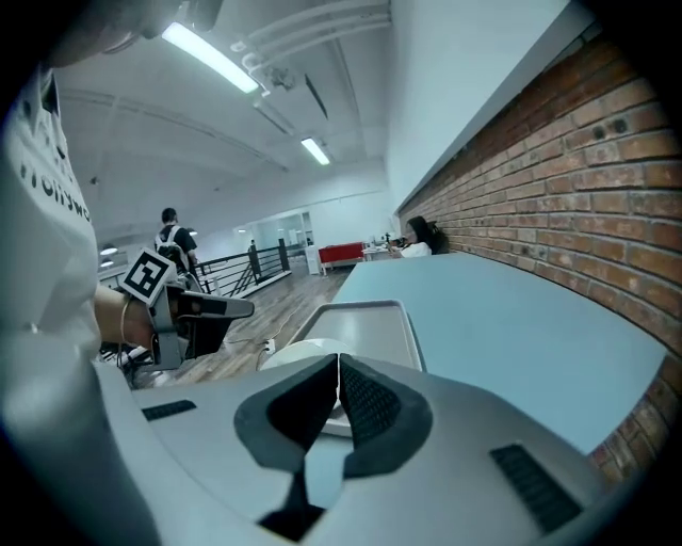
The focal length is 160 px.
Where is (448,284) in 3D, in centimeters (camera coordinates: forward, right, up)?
(53.2, 39.5, -3.2)

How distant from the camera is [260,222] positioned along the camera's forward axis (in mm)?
5083

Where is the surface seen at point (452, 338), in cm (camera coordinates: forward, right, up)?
(26.8, 21.8, -12.4)

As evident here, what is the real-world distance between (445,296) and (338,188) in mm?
4645

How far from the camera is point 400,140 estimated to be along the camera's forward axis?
167.9cm

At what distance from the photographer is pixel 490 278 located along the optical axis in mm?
488

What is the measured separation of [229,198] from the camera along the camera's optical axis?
4.812m

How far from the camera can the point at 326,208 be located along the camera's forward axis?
4526 millimetres

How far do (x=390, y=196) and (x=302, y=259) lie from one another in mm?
3613

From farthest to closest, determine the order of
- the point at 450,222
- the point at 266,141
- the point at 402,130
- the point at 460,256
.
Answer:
the point at 266,141, the point at 402,130, the point at 450,222, the point at 460,256

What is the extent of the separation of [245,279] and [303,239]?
7.278ft

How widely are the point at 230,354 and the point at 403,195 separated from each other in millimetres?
3187

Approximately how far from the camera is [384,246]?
1.932 meters

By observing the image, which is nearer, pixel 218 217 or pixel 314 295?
pixel 314 295

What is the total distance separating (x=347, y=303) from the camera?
1.487ft

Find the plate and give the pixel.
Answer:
[299, 353]

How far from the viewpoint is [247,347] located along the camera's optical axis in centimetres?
159.5
